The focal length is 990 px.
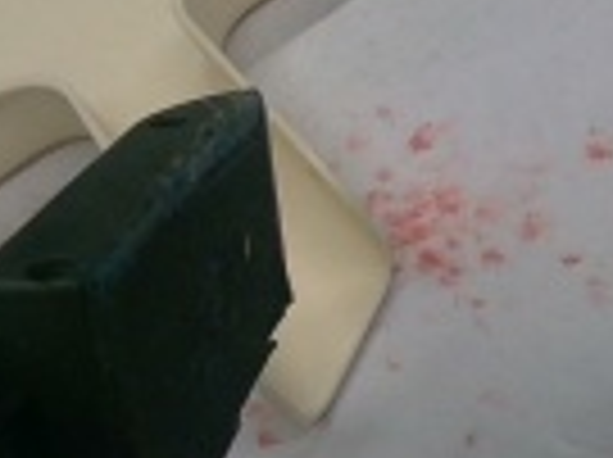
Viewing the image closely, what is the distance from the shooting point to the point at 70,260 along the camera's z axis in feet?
0.270

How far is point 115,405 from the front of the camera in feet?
0.269

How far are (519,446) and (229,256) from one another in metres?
0.064

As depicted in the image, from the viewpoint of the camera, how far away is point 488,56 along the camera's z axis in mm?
183

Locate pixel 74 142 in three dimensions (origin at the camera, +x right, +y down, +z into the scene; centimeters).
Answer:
(-4.3, -1.7, 21.0)

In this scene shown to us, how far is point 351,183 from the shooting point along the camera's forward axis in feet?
0.593

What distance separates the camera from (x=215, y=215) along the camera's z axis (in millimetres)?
99

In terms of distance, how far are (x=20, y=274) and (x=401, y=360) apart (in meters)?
0.087

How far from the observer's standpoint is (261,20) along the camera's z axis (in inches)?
8.29

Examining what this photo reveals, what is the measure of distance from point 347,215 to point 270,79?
0.040 m

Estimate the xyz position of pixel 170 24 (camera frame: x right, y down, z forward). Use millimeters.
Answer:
(-27, -43, 220)

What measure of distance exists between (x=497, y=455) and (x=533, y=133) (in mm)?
58

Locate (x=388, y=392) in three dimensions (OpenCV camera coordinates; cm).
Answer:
(1.3, 2.6, 15.7)

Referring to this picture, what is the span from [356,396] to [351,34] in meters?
0.077

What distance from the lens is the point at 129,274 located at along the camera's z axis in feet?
0.273

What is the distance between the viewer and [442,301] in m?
0.161

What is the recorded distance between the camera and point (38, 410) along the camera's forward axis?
0.083m
